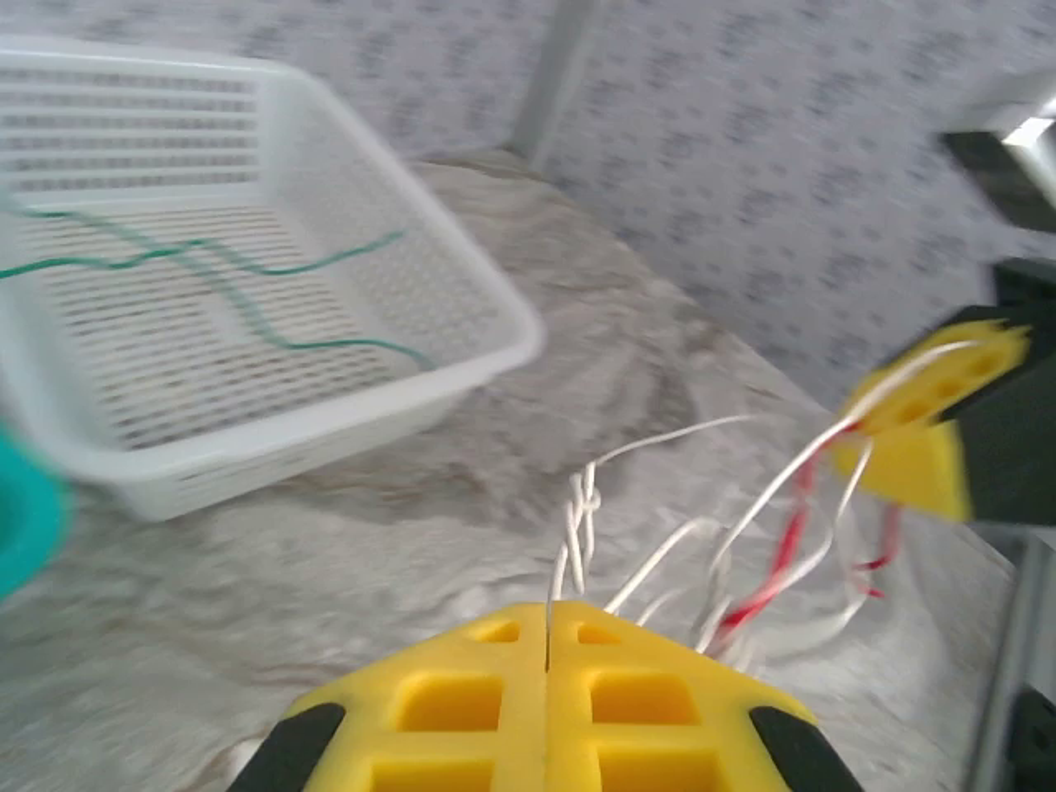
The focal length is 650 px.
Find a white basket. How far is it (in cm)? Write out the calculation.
Position in the image: (141, 383)
Edges: (14, 278), (504, 278)
Span in pixels = 504 − 14 = 490 px
Actual span ≈ 30.4 cm
Distance from the camera = focal length × actual span ÷ span in pixels = 650 × 30.4 ÷ 490 = 40.3 cm
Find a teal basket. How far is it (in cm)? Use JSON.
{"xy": [30, 495], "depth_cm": 22.3}
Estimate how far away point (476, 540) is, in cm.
40.4
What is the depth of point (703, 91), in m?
0.70
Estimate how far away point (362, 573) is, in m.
0.36
